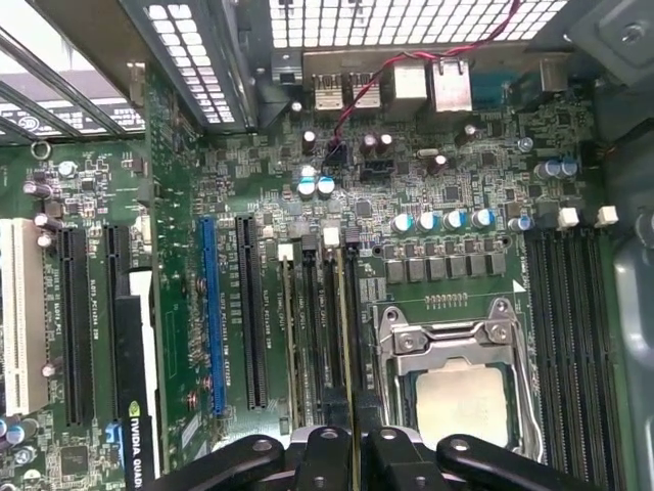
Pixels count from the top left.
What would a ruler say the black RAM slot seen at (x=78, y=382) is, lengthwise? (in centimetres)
9.0cm
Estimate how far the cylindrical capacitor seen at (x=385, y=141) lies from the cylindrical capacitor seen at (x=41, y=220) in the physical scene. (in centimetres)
16.2cm
